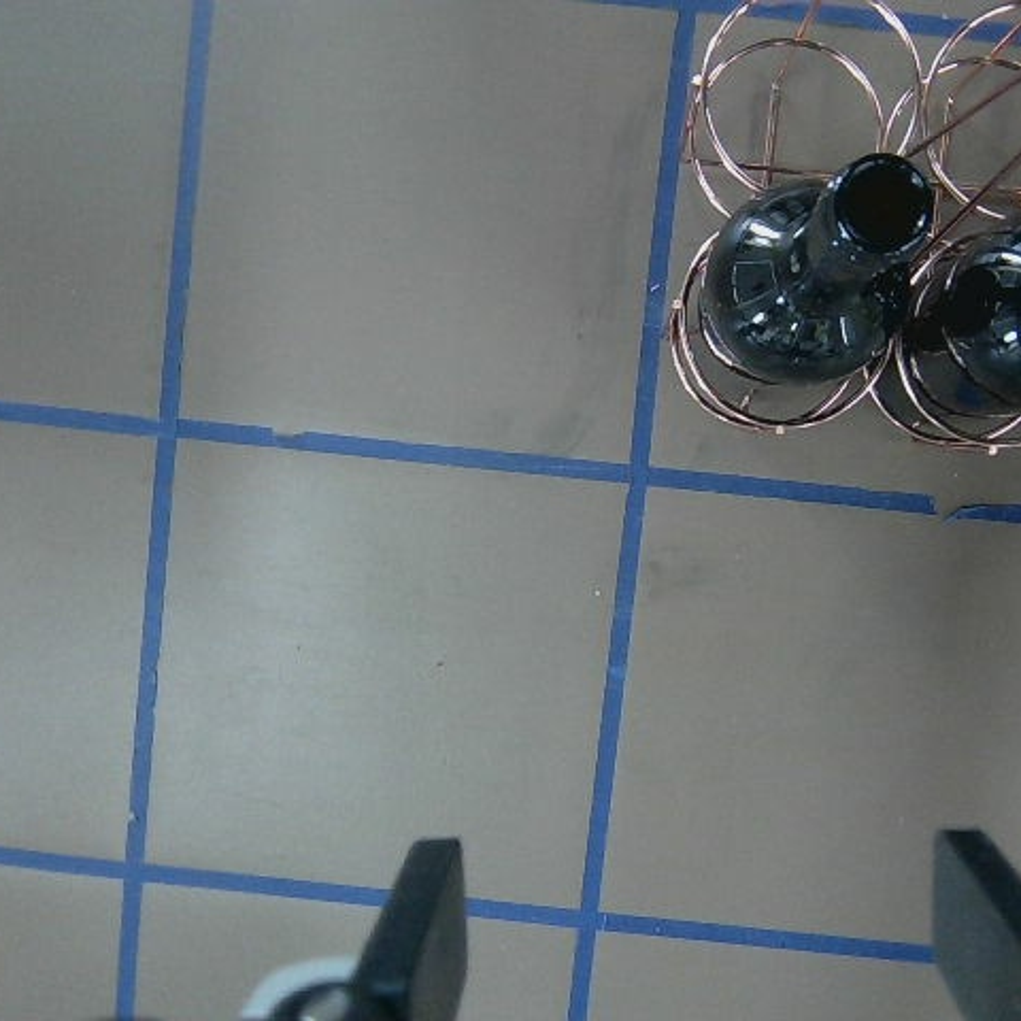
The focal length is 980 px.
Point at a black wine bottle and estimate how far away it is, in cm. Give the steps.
Position in the image: (802, 303)
Edges: (717, 234), (907, 290)
Size in pixels = sqrt((907 - 717)^2 + (290 - 234)^2) = 198 px
True size ≈ 6.8 cm
Depth = focal length * true size / size in pixels = 980 * 6.8 / 198 = 33.7 cm
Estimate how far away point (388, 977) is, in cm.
11.2
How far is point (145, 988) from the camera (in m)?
0.53
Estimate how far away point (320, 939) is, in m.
0.53
